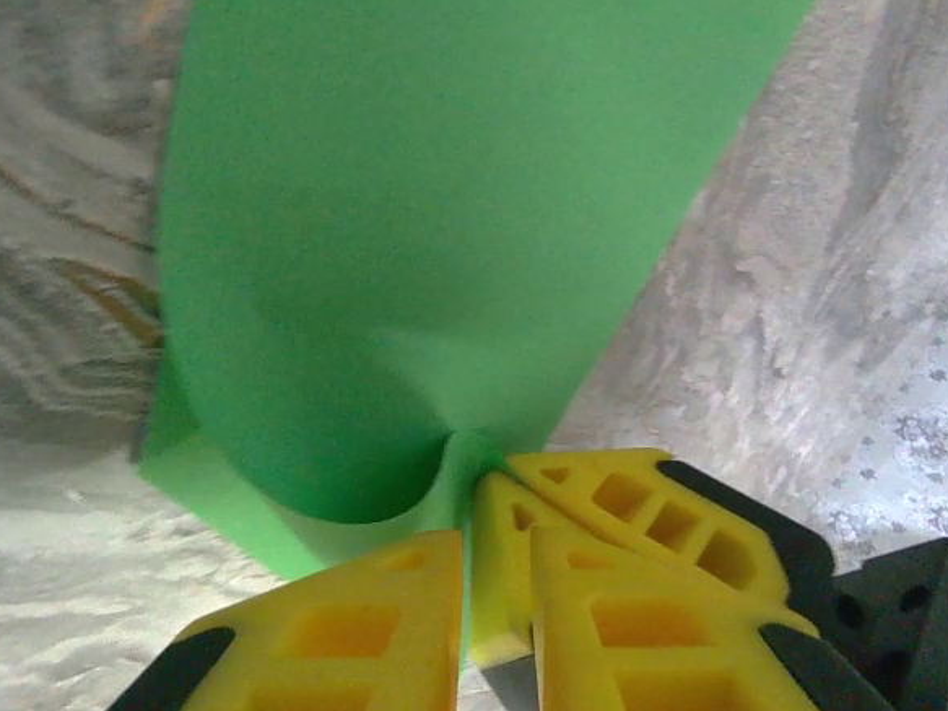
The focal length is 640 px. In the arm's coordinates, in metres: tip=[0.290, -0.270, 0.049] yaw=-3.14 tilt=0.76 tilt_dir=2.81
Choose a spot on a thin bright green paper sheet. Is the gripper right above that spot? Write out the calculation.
Thin bright green paper sheet: pixel (446, 139)
Going straight down, the gripper lands at: (368, 436)
Gap right in the picture ≈ 0.019 m
Gap up in the picture ≈ 0.049 m
Picture right, in the arm's axes = (cos(yaw), sin(yaw)) = (cos(-3.14), sin(-3.14)) = (-1.000, -0.002)
Picture up, in the arm's axes = (-sin(yaw), cos(yaw)) = (0.002, -1.000)
Move = gap right × picture right + gap up × picture up = 0.019 × (-1.000, -0.002) + 0.049 × (0.002, -1.000) = (-0.019, -0.049) m
Target = tip + move = (0.290, -0.270) + (-0.019, -0.049) = (0.271, -0.319) m
Length of the move = √((-0.019)² + (-0.049)²) = 0.053 m
Lined up (within 0.02 m)? 0.053 ≥ 0.02, so no
